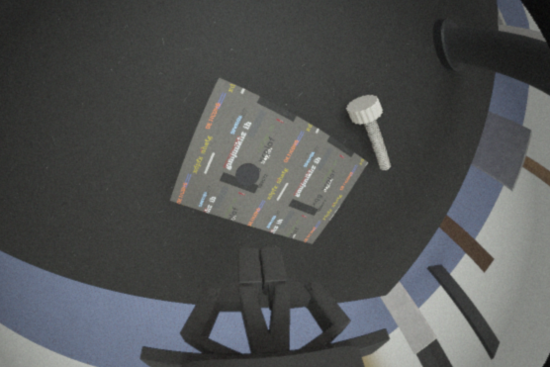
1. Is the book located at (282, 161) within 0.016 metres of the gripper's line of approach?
no
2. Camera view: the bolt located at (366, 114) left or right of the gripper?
right
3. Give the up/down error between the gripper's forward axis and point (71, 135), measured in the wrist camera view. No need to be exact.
up by 0.06 metres
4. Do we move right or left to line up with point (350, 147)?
right
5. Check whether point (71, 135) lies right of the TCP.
no
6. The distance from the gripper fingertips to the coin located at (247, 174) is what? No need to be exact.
0.11 metres
